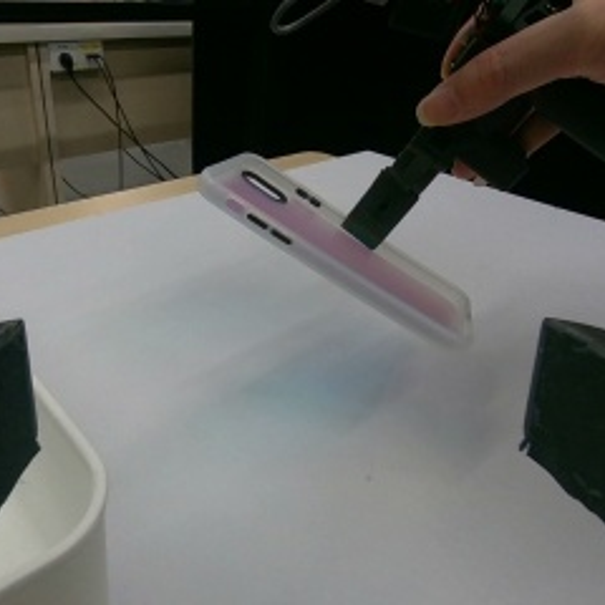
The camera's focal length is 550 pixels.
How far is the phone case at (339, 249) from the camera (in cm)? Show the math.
True size ~ 14.8 cm
Edges: (212, 164), (470, 336)
Apparent size = sqrt((470 - 212)**2 + (336 - 164)**2) = 310 px
Depth = focal length * true size / apparent size = 550 * 14.8 / 310 = 26.3 cm
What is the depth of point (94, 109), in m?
1.80
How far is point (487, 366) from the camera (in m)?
0.34
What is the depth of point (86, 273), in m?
0.41
